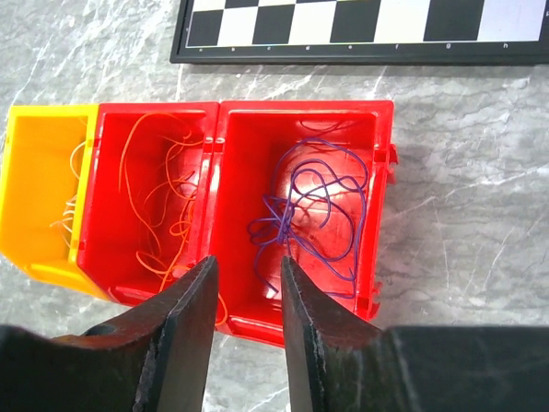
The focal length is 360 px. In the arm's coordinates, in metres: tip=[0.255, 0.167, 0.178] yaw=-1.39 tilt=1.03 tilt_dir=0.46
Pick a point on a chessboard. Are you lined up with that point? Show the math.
Chessboard: pixel (218, 31)
Going straight down, the gripper lands at: (339, 259)
Offset right in the image ≈ -0.104 m
Offset up in the image ≈ 0.211 m
Image right, in the arm's axes = (cos(yaw), sin(yaw)) = (cos(-1.39), sin(-1.39)) = (0.180, -0.984)
Image up, in the arm's axes = (-sin(yaw), cos(yaw)) = (0.984, 0.180)
Move = offset right * image right + offset up * image up = -0.104 * (0.180, -0.984) + 0.211 * (0.984, 0.180) = (0.189, 0.140) m
Goal = tip + move = (0.255, 0.167) + (0.189, 0.140) = (0.444, 0.307) m
Distance to move = sqrt(0.189^2 + 0.140^2) = 0.235 m
Lined up (within 0.02 m)? 0.235 >= 0.02, so no
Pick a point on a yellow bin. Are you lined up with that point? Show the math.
Yellow bin: pixel (50, 138)
Going straight down, the gripper lands at: (339, 259)
Offset right in the image ≈ -0.298 m
Offset up in the image ≈ 0.127 m
Image right, in the arm's axes = (cos(yaw), sin(yaw)) = (cos(-1.39), sin(-1.39)) = (0.180, -0.984)
Image up, in the arm's axes = (-sin(yaw), cos(yaw)) = (0.984, 0.180)
Move = offset right * image right + offset up * image up = -0.298 * (0.180, -0.984) + 0.127 * (0.984, 0.180) = (0.071, 0.316) m
Goal = tip + move = (0.255, 0.167) + (0.071, 0.316) = (0.326, 0.483) m
Distance to move = sqrt(0.071^2 + 0.316^2) = 0.324 m
Lined up (within 0.02 m)? 0.324 >= 0.02, so no
